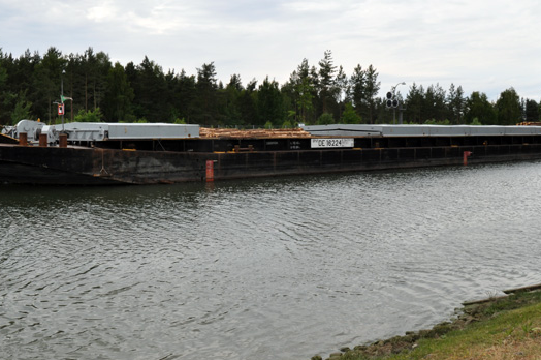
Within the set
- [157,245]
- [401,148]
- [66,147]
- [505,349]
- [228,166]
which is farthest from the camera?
[401,148]

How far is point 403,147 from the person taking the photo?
6199 cm

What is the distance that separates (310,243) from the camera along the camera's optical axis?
21.7 meters

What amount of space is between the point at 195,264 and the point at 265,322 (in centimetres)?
594

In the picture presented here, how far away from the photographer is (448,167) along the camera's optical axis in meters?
62.5

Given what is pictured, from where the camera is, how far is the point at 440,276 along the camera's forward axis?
16797mm

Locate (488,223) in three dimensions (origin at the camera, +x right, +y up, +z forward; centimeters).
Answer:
(1013, -202, 2544)

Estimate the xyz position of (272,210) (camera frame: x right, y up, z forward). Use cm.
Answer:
(7, -167, 2994)

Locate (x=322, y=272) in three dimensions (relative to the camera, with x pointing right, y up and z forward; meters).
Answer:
(1.67, -2.96, 17.51)

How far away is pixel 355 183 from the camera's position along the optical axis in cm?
4392

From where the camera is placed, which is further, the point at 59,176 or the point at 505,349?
the point at 59,176

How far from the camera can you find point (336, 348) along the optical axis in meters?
11.5

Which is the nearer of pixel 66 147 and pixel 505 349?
pixel 505 349

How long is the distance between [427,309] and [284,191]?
25.0 meters

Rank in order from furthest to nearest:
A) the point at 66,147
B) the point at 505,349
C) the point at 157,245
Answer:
the point at 66,147 > the point at 157,245 > the point at 505,349

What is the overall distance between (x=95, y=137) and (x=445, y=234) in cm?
2783

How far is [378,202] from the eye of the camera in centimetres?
3291

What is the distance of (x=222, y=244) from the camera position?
21.5 meters

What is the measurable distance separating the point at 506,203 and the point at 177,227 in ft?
64.0

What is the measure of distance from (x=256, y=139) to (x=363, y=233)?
93.7ft

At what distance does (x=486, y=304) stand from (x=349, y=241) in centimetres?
885

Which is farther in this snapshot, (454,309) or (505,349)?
(454,309)

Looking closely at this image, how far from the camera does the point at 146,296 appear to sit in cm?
1506
